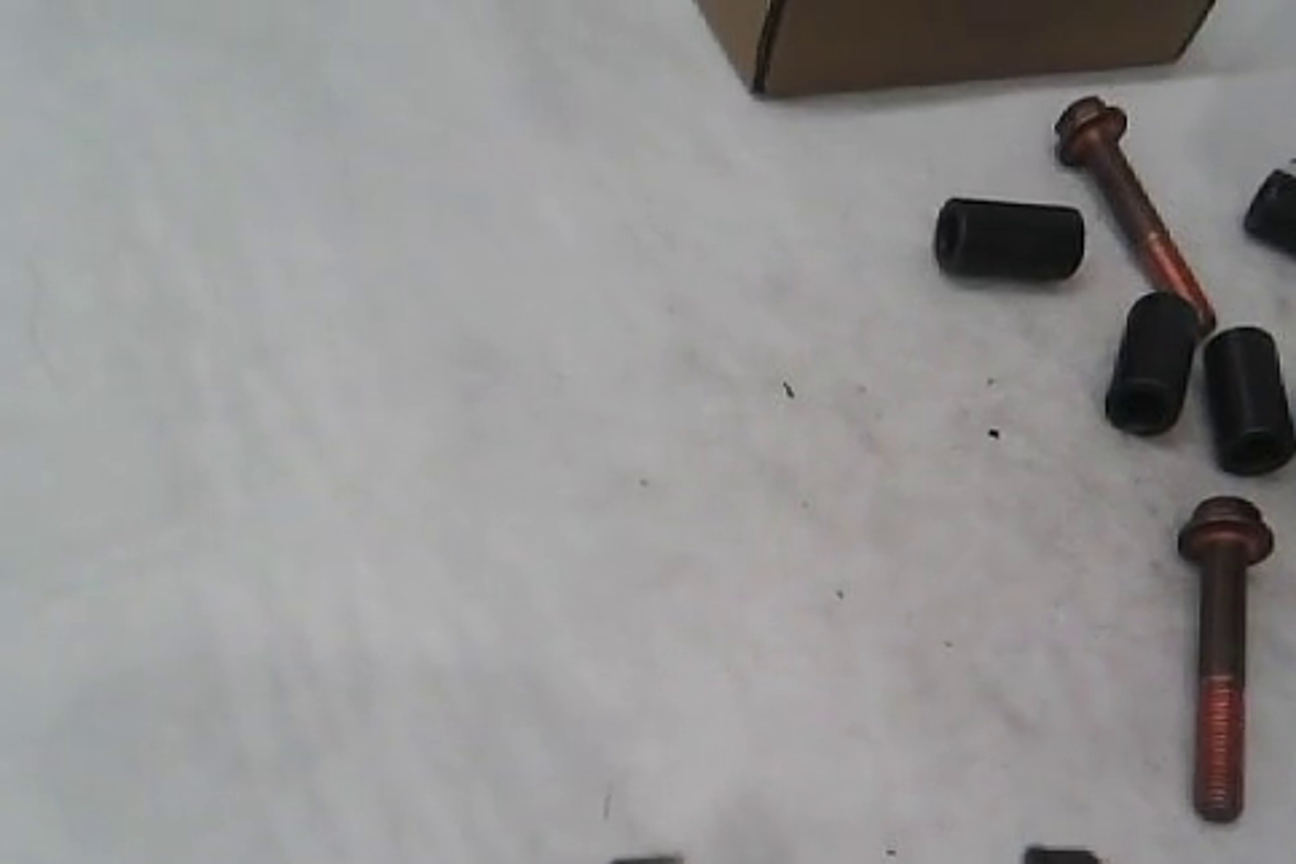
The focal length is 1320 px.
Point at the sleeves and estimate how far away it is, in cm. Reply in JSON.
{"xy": [1246, 398], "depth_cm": 31.5}
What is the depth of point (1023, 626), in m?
0.274
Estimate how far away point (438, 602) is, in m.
0.238
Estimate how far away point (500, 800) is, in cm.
22.2
